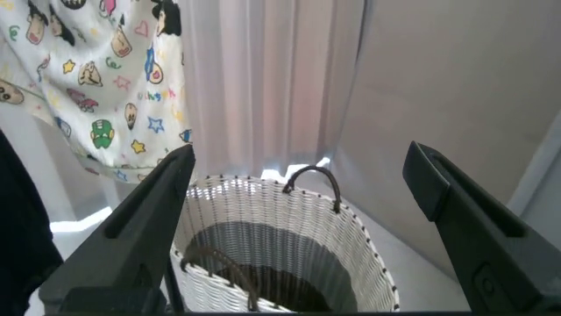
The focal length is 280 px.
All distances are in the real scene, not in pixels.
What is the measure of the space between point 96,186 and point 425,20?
4.956 ft

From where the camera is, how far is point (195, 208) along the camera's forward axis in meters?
0.720

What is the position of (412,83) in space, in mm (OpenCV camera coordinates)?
(529, -292, 1116)

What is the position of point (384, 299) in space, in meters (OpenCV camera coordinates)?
(0.166, 0.223, 0.442)

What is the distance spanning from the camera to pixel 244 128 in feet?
4.741

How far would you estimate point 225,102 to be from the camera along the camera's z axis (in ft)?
4.362

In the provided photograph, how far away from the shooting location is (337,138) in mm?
1573

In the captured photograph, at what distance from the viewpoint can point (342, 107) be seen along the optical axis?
1550mm

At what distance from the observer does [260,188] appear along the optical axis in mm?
754

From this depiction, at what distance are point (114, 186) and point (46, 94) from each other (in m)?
0.847

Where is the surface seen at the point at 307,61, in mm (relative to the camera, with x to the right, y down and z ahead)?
(138, -460, 1362)

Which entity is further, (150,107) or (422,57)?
(422,57)

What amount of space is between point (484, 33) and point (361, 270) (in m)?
0.850

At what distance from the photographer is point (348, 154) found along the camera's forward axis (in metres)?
1.490

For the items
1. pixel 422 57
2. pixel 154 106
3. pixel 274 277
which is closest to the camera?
pixel 154 106

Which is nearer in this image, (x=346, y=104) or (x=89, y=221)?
(x=89, y=221)

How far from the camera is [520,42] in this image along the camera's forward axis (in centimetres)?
81.2

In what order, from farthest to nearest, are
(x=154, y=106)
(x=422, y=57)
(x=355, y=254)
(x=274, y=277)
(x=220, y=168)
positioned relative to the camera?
(x=220, y=168)
(x=422, y=57)
(x=274, y=277)
(x=355, y=254)
(x=154, y=106)

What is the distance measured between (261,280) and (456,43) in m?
1.005

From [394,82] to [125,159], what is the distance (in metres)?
1.078

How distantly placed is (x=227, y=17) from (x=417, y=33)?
2.427 feet

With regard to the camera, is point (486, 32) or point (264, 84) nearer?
point (486, 32)

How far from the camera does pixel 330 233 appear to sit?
2.193 feet
